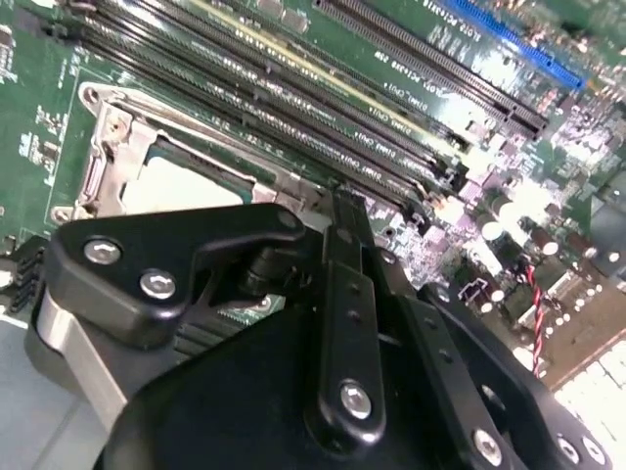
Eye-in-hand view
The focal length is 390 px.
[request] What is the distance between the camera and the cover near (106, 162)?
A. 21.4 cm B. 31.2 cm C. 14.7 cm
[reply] C.
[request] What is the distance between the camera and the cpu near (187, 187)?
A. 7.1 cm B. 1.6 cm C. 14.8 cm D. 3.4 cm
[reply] C.
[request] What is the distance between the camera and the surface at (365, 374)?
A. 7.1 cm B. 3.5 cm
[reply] A.
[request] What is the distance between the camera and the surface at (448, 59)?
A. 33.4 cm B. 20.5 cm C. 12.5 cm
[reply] C.
